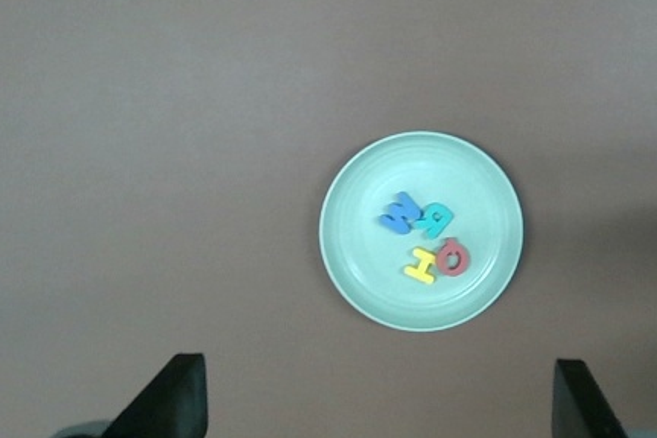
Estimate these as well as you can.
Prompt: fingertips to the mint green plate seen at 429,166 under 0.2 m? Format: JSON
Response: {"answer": false}

